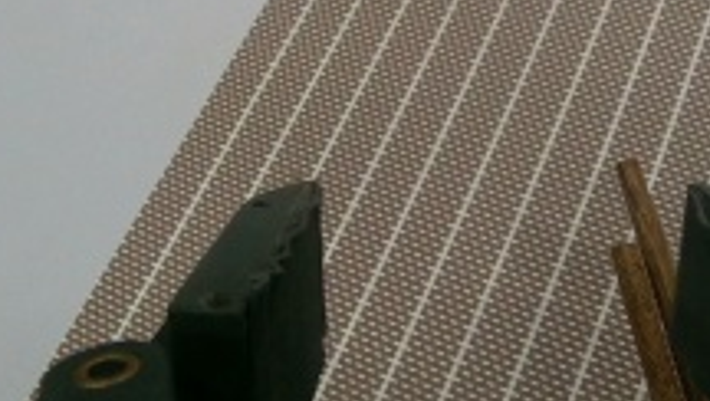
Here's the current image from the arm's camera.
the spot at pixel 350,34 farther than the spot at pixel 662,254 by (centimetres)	5
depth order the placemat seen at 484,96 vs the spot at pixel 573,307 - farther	placemat seen at 484,96
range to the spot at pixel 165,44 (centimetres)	21
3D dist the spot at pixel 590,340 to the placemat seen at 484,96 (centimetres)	7
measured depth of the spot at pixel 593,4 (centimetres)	18
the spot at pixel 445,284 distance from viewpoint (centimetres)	16
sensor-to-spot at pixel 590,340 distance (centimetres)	15
